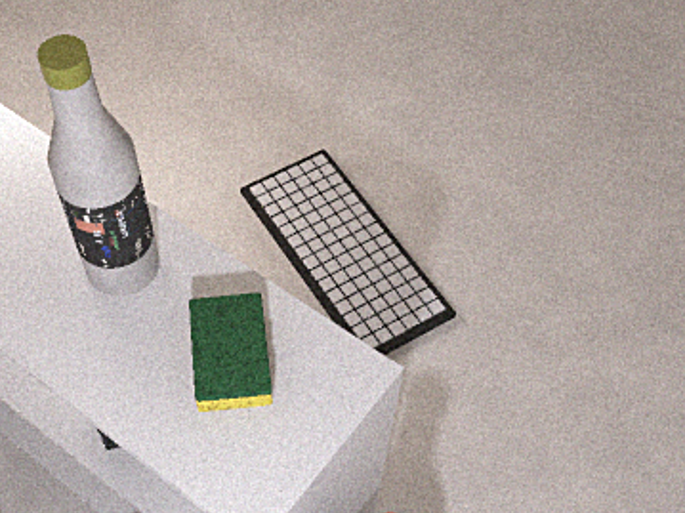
Prompt: Compare the point at x=432, y=86 with the keyboard @ x=346, y=254: which one is closer to the camera?
(A) the keyboard @ x=346, y=254 (B) the point at x=432, y=86
Response: (A) the keyboard @ x=346, y=254

Prompt: Camera-to-point at x=237, y=241 range?
(A) 63.9 cm (B) 121.4 cm
Response: (B) 121.4 cm

Prompt: Is the point at x=33, y=222 farther from the camera than the point at x=422, y=296, or is it the other way around?
(A) the point at x=422, y=296 (B) the point at x=33, y=222
Response: (A) the point at x=422, y=296

